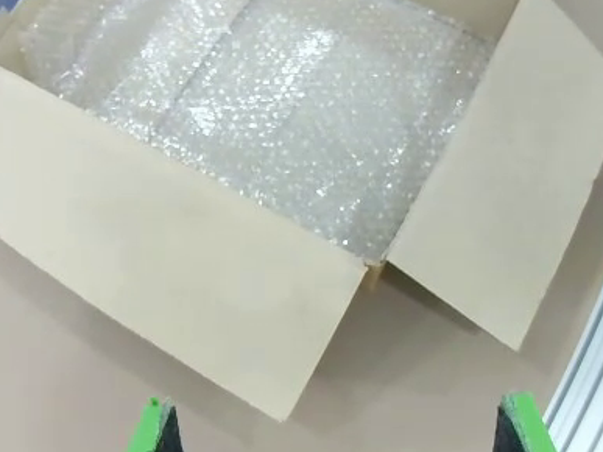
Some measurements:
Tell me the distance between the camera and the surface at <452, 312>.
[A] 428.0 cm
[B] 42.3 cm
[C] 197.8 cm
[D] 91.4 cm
[B]
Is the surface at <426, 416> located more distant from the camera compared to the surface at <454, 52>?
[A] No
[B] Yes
[A]
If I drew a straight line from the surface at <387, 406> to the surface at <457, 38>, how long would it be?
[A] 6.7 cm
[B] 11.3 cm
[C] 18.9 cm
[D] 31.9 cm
[D]
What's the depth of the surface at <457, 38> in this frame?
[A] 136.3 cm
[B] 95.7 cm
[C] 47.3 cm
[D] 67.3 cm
[C]
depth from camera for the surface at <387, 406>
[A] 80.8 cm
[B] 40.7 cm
[B]
